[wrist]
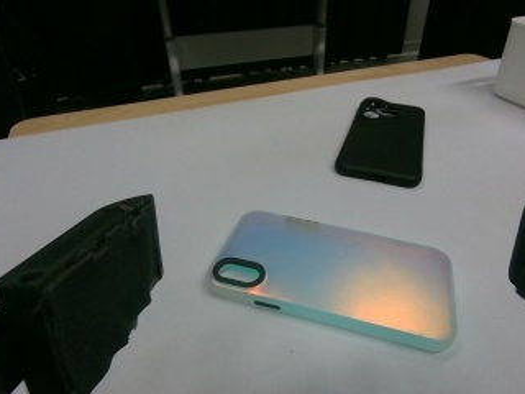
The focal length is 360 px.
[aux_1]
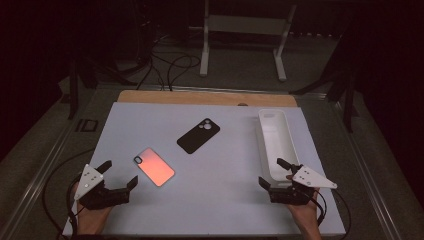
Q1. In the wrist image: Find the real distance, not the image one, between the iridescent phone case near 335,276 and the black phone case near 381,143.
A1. Approx. 7.0 inches.

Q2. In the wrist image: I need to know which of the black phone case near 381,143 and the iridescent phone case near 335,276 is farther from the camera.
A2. The black phone case.

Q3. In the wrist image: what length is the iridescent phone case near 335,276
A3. Approx. 5.7 inches.

